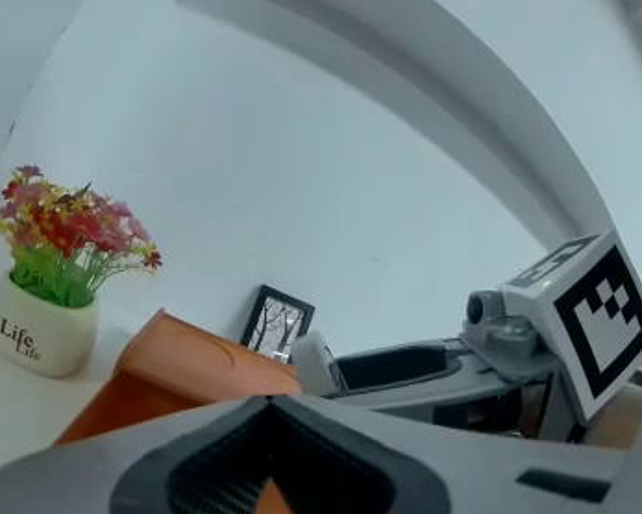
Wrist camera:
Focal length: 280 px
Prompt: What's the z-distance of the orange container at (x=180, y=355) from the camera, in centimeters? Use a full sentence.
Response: The orange container at (x=180, y=355) has a depth from the camera of 25.8 cm.

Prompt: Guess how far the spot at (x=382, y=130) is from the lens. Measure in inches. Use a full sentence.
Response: From where the picture was taken, the spot at (x=382, y=130) is about 21.4 in away.

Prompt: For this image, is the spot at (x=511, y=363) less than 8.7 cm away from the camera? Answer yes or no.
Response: No.

